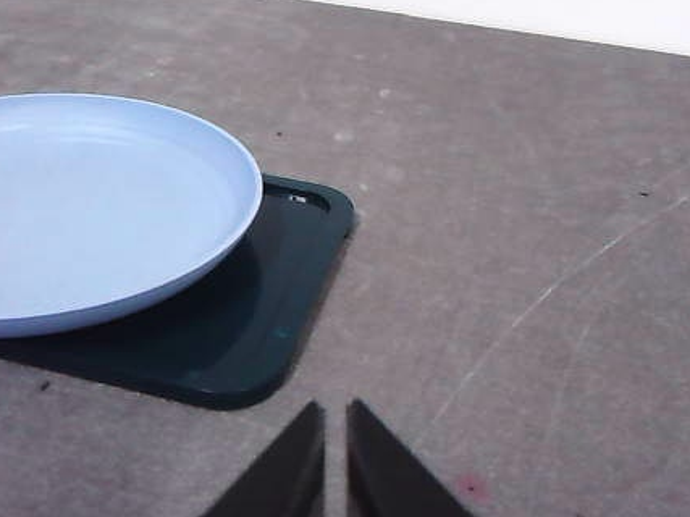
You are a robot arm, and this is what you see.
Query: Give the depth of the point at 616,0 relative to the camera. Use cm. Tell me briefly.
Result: Roughly 66.0 cm.
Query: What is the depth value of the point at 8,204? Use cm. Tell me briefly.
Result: That's 35.0 cm.
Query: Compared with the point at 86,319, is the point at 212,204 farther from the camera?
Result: yes
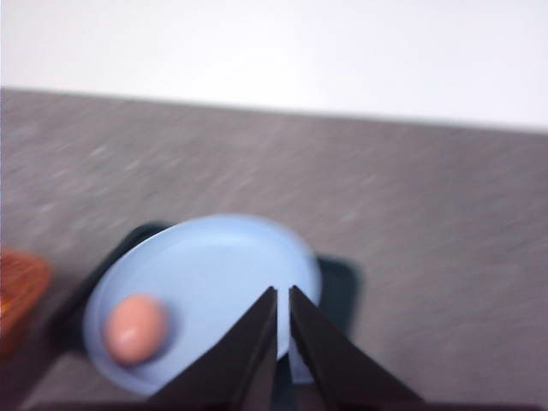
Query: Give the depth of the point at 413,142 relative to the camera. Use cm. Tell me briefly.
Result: Roughly 61.3 cm.
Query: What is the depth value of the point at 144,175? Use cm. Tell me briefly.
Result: That's 55.8 cm.
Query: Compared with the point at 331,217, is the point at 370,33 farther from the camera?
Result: yes
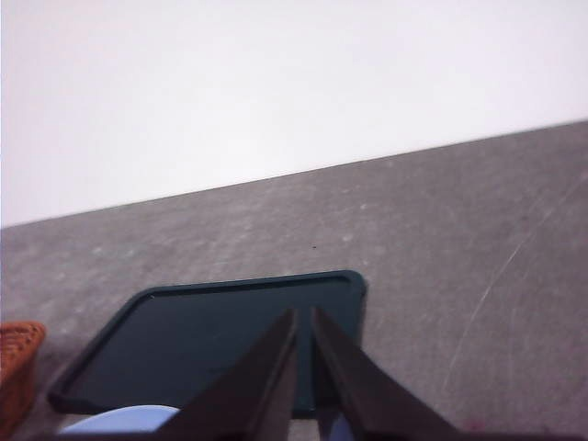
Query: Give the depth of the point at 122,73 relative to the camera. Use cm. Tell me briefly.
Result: Roughly 73.6 cm.
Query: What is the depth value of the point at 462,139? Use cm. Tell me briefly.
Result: That's 69.3 cm.
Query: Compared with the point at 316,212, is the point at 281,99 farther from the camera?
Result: yes
